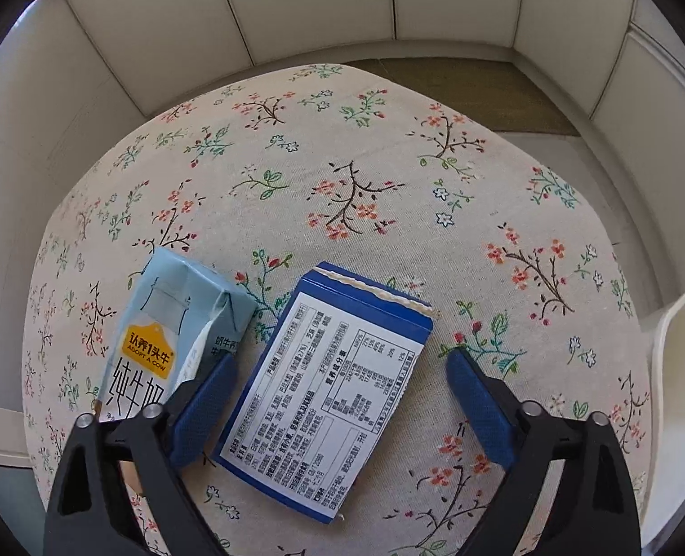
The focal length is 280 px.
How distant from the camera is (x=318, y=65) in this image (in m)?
0.204

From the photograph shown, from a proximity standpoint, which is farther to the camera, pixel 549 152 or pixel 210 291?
pixel 549 152

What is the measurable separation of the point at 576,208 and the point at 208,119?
28.2 centimetres

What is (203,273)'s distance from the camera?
105mm

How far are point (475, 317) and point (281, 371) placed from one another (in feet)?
0.283

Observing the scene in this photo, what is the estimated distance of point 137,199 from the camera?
16.4 centimetres

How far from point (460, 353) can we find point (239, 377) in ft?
0.320

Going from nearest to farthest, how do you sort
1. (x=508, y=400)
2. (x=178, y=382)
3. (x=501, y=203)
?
1. (x=508, y=400)
2. (x=178, y=382)
3. (x=501, y=203)

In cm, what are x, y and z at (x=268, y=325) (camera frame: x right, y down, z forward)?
(-3.5, 2.2, 12.5)

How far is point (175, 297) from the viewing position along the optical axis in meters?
0.103

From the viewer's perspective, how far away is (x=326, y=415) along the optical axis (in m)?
0.092

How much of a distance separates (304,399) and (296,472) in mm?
30

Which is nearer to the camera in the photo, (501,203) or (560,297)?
(560,297)

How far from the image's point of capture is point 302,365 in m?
0.100

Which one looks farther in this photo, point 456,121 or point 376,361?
point 456,121

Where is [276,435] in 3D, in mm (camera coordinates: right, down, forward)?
(-25, 60, 91)

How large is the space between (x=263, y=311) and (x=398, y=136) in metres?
0.134

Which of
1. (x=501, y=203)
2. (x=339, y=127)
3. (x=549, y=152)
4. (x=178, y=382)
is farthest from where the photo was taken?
(x=549, y=152)

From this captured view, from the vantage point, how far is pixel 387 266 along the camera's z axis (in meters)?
0.128

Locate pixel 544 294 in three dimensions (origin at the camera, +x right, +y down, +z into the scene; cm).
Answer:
(10.1, 0.8, 11.2)

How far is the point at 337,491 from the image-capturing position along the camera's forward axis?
0.081 metres

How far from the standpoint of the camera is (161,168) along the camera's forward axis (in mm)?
170

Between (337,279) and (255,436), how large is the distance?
0.242 feet
